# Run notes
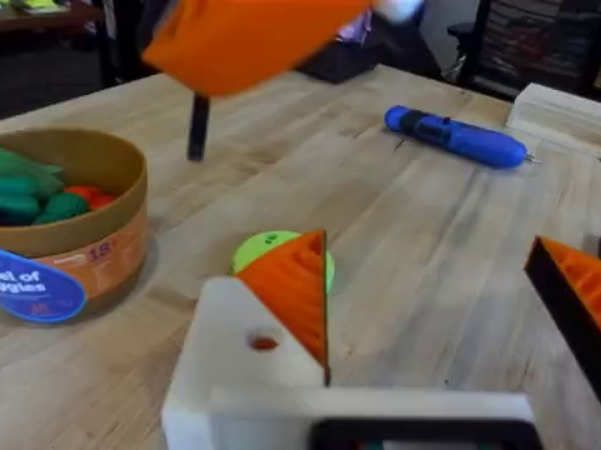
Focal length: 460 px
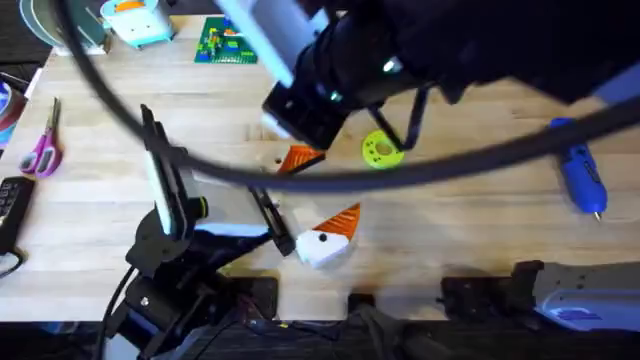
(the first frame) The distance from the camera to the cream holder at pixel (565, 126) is 0.744 m.
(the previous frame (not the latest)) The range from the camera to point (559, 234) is 0.517 m.
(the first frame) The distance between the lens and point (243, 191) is 0.522 m.
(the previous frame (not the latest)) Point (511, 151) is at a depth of 0.622 m.
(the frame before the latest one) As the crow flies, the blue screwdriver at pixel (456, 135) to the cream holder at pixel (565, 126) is 0.239 m.
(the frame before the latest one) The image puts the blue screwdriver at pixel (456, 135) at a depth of 0.650 m.
